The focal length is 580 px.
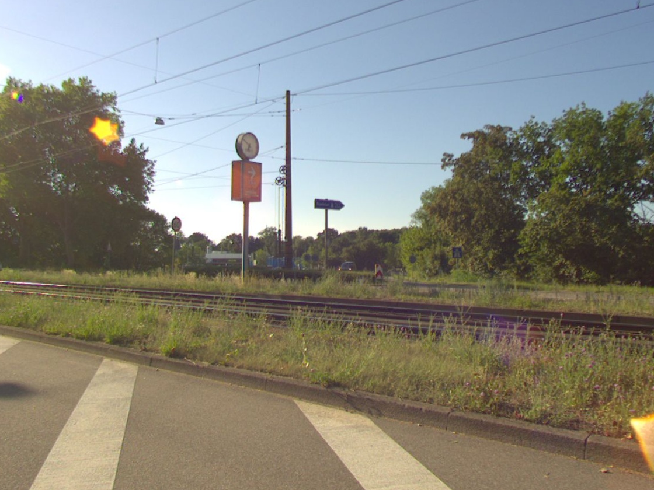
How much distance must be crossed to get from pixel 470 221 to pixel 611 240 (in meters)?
13.7

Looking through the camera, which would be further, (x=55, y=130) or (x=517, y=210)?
(x=55, y=130)

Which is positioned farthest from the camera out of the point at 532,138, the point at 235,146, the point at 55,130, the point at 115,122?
the point at 115,122

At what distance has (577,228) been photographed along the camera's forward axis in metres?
38.4

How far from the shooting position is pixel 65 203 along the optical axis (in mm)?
57994

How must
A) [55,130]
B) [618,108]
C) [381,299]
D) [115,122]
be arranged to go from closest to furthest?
1. [381,299]
2. [618,108]
3. [55,130]
4. [115,122]

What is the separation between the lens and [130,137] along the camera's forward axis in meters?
55.6

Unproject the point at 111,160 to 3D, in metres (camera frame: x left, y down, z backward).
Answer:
(20.78, -7.88, -55.25)

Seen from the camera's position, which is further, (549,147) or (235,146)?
(549,147)

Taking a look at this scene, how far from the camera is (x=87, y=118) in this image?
181 feet

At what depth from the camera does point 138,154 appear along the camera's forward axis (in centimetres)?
5499

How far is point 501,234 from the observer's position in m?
43.4

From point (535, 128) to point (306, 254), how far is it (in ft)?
77.4

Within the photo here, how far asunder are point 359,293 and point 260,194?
640cm

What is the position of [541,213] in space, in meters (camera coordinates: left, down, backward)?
(-13.37, -1.91, -37.10)

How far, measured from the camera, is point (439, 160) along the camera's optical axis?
150ft

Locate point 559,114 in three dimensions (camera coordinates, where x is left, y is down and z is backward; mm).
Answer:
(-14852, -8145, -38099)

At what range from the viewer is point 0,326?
987 cm

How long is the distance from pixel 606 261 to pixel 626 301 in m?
26.0

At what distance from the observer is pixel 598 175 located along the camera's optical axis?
36.1 m

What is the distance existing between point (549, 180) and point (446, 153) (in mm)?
7646

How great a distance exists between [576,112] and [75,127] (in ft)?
141

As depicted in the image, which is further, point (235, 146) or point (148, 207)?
point (148, 207)
